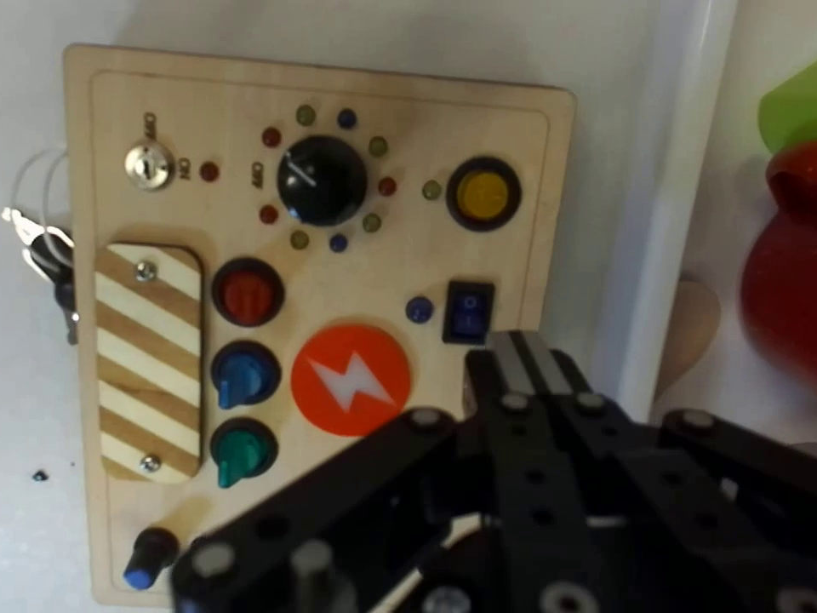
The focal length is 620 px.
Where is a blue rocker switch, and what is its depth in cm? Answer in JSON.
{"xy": [468, 312], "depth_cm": 20.1}
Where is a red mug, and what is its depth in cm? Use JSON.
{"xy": [814, 289], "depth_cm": 19.5}
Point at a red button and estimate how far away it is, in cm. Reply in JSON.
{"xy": [249, 294], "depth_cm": 19.5}
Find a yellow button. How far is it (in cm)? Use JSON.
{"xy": [482, 196], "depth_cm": 19.0}
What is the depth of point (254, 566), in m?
0.085
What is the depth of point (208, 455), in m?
0.214
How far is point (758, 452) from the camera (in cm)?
11.2
